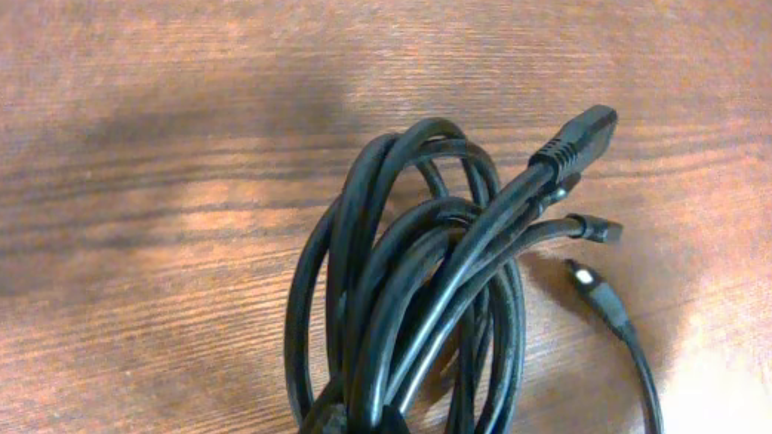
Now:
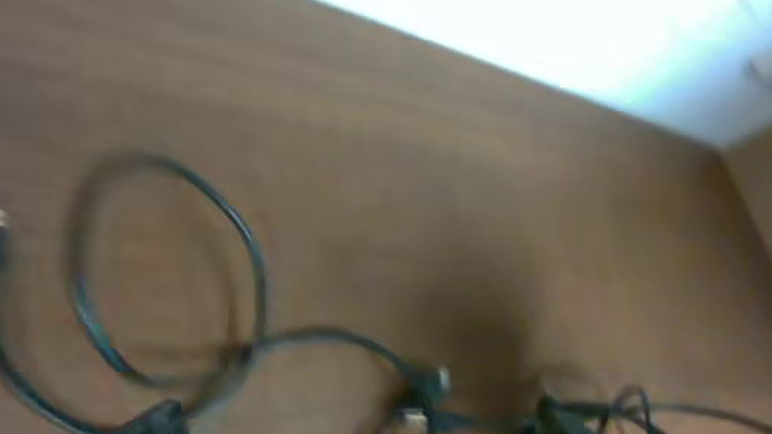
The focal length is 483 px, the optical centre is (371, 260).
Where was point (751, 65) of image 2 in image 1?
out of view
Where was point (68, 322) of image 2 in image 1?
out of view
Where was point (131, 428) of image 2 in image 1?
on the gripper
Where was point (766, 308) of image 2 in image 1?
out of view
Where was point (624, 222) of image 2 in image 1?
out of view
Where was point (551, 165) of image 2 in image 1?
out of view
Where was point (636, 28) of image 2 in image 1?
out of view
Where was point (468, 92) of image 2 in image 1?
out of view
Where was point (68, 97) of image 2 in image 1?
out of view
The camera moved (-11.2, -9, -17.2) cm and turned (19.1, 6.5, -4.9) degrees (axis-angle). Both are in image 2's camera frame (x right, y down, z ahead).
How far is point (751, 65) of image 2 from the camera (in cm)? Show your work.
Match in image 1: out of view, so can't triangulate
Depth ≈ 67.7 cm
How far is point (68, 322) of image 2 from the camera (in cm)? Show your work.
Match in image 1: out of view, so can't triangulate
Depth ≈ 25.5 cm
